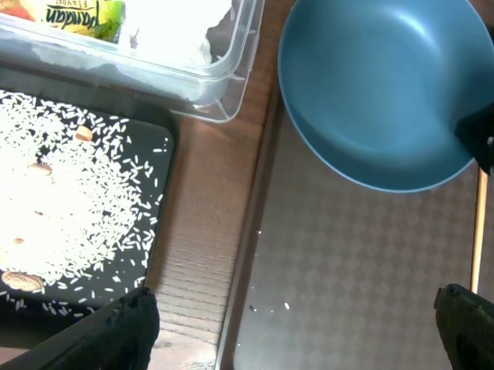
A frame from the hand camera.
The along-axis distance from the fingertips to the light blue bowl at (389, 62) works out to 28.0 cm.
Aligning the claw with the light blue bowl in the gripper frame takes 9.3 cm to the right and 3.7 cm up.
